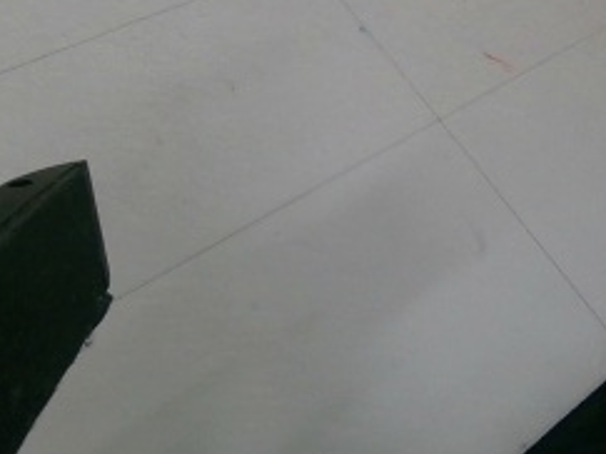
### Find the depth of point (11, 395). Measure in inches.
2.7 in

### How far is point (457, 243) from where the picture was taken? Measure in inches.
7.2 in

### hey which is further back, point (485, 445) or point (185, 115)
point (185, 115)

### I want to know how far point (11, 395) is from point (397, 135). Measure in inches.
6.2 in

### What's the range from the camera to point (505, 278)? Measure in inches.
7.1 in

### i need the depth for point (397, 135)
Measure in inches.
7.8 in

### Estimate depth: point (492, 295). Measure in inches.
7.0 in

